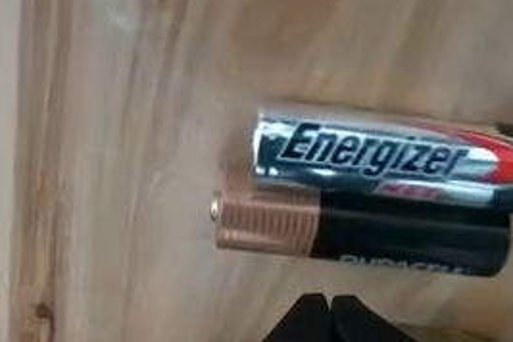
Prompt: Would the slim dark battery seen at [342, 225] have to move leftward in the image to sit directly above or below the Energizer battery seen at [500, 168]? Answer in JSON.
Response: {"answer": "no"}

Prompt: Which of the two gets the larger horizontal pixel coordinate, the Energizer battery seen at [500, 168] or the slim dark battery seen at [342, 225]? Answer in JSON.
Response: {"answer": "the Energizer battery"}

